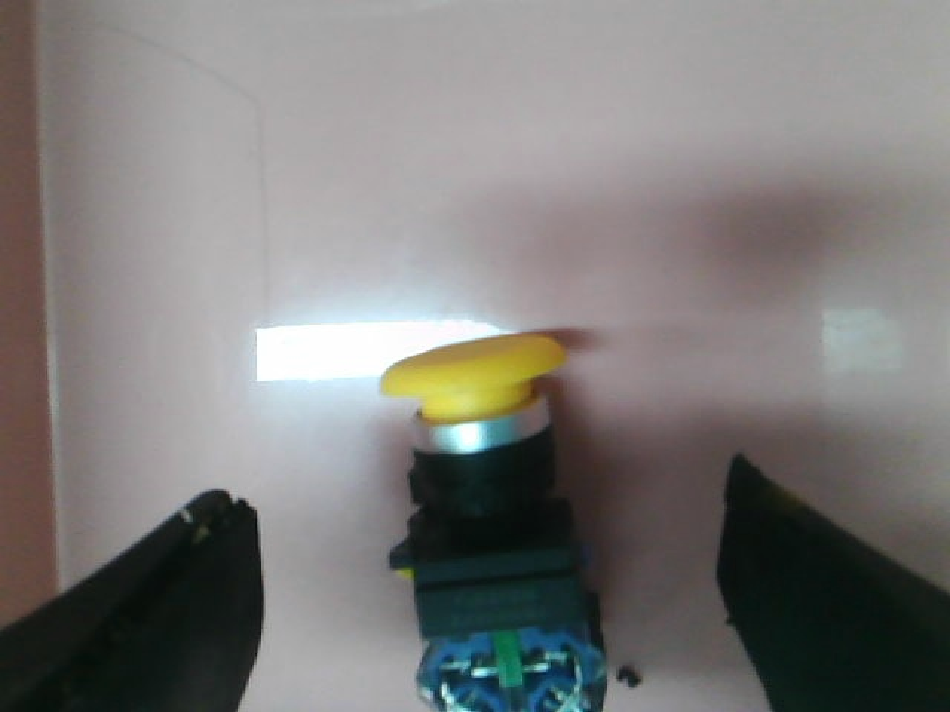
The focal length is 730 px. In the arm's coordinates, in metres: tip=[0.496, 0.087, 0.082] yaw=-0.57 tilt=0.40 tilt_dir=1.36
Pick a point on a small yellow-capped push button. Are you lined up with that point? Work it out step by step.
Small yellow-capped push button: at (463, 381)
Where the gripper would land: (507, 504)
Error right in the image ≈ -0.007 m
Error up in the image ≈ 0.024 m
Image right, in the arm's axes = (cos(yaw), sin(yaw)) = (cos(-0.57), sin(-0.57)) = (0.842, -0.540)
Image up, in the arm's axes = (-sin(yaw), cos(yaw)) = (0.540, 0.842)
Move = error right × image right + error up × image up = -0.007 × (0.842, -0.540) + 0.024 × (0.540, 0.842) = (0.007, 0.024) m
New position = tip + move = (0.496, 0.087) + (0.007, 0.024) = (0.503, 0.111) m
Distance to move = √(0.007² + 0.024²) = 0.025 m
Lined up (within 0.02 m)? 0.025 ≥ 0.02, so no
